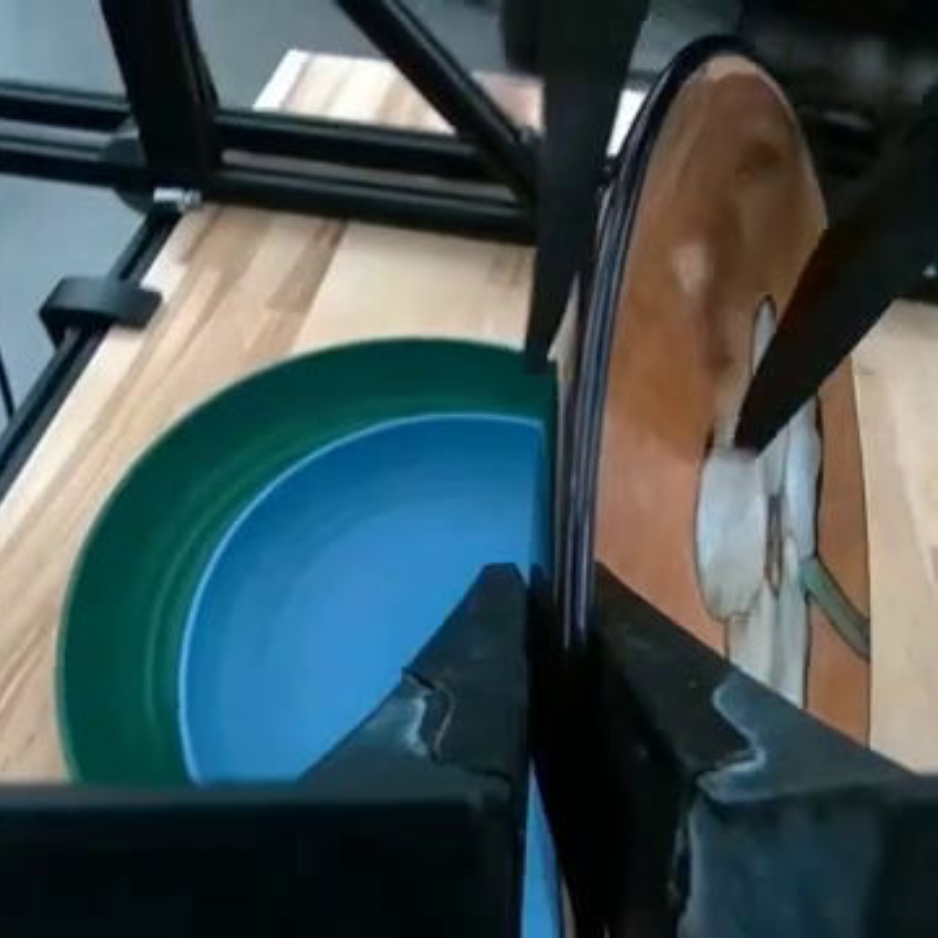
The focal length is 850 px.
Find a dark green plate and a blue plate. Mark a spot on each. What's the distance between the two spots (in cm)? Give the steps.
Dark green plate: pixel (345, 389), depth ~ 34.7 cm
Blue plate: pixel (355, 548), depth ~ 32.7 cm
Difference across the image ~ 6.4 cm
Depth difference = 34.7 - 32.7 = 2.0 cm
Total distance = sqrt(difference across the image**2 + depth difference**2) = sqrt(6.4**2 + 2.0**2) = 6.7 cm
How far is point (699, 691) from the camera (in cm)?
7.0
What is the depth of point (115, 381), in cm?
41.3
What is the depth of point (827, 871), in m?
0.04
